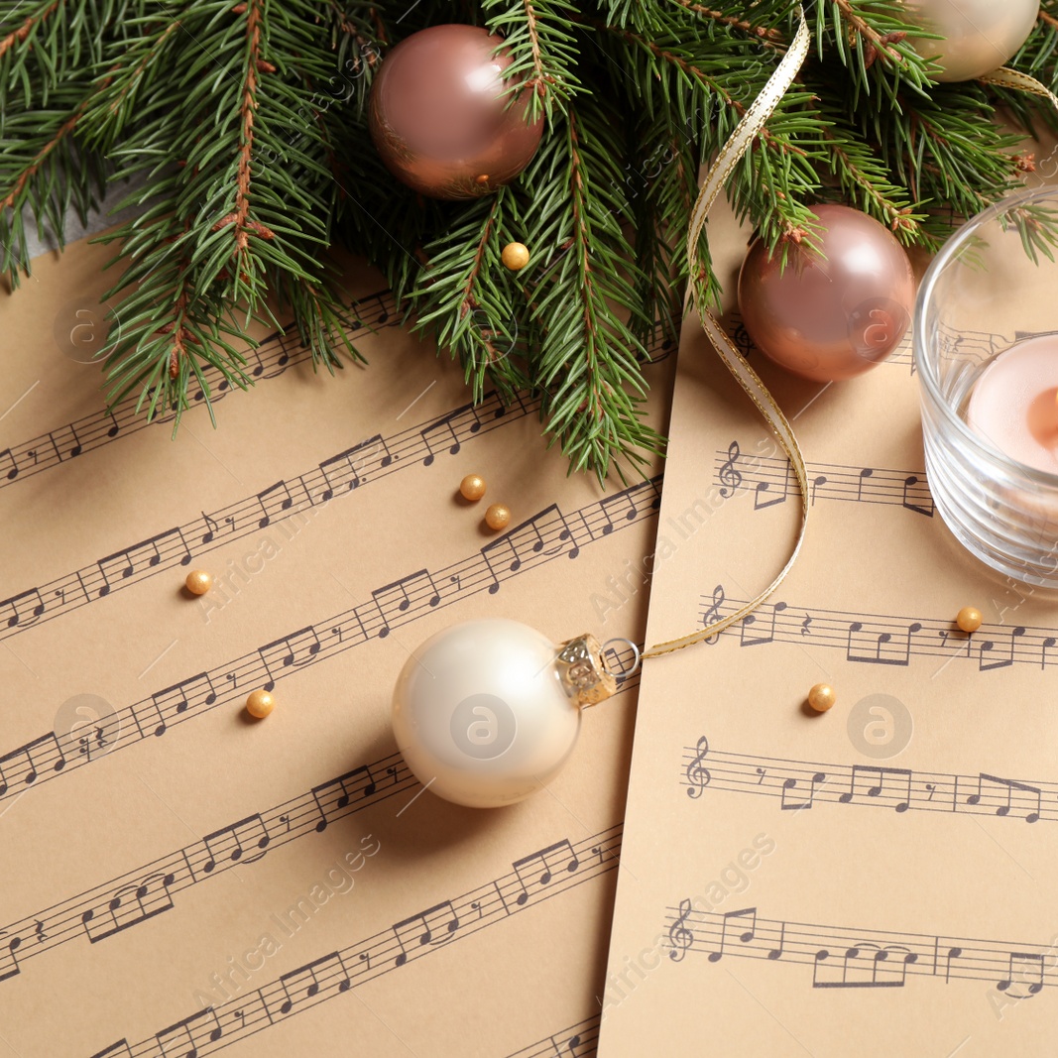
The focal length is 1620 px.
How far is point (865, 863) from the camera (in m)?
0.32
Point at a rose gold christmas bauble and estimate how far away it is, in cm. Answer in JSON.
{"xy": [830, 296], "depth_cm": 31.7}
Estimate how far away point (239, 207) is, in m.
0.31
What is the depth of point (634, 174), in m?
0.33
